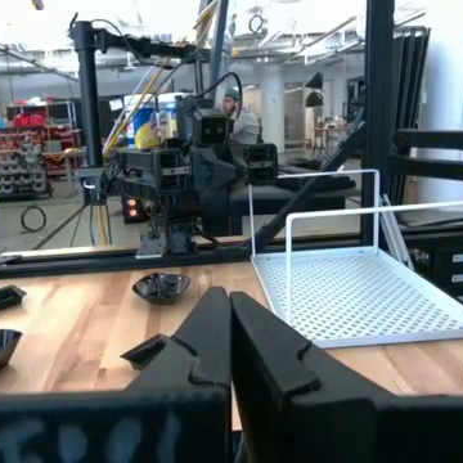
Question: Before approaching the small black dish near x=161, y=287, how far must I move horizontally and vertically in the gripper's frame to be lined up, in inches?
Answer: It's 2.2 inches left and 7.8 inches down in the gripper's frame.

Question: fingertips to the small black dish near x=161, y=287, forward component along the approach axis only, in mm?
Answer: Estimated 397 millimeters.

